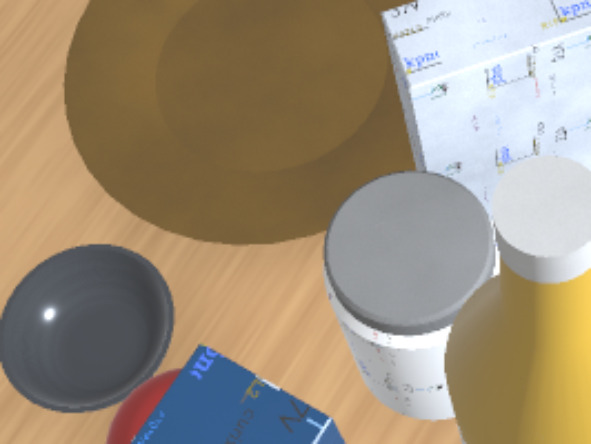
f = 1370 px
How far does the camera sit from the bottle at 558,380?
1: 41.5 centimeters 2: 74.7 centimeters
1: 41.5 centimeters
How far does the camera sit from the spot at 334,405?
1: 66.4 centimeters 2: 37.1 centimeters 3: 212.6 centimeters 4: 118.8 centimeters
1: 66.4 centimeters
How far does the camera sit from the spot at 332,276?
1: 29.5 centimeters 2: 107.4 centimeters 3: 56.3 centimeters
3: 56.3 centimeters
How far does the camera sit from the plate at 249,65?
1: 43.5 centimeters 2: 25.0 centimeters 3: 75.7 centimeters 4: 14.3 centimeters
3: 75.7 centimeters
